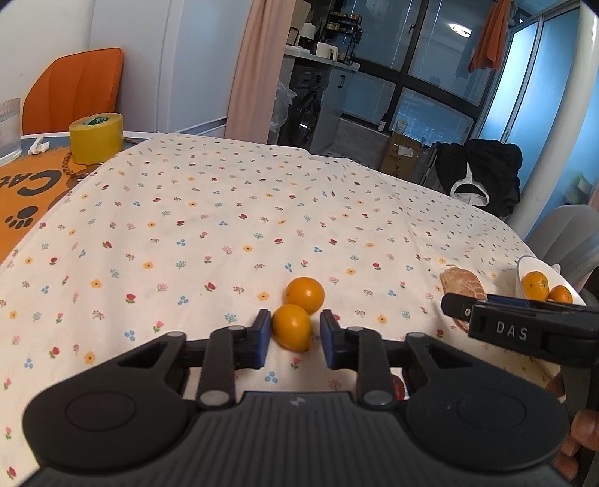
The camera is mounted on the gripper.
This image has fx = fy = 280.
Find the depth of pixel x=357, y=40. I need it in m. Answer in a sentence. Pixel x=357, y=40 appears at a camera distance of 2.030 metres.
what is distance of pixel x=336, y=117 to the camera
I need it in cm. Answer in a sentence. Pixel x=336, y=117 sits 238.2 centimetres from the camera.
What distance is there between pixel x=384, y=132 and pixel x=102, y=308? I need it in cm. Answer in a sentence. The straight-line distance between pixel x=384, y=132 and pixel x=102, y=308 is 274.9 centimetres.
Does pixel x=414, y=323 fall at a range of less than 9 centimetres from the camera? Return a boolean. false
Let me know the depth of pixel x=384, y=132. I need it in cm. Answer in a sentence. The z-distance from the camera to pixel x=384, y=132 is 243.1 centimetres.
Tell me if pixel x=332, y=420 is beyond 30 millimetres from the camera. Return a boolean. true
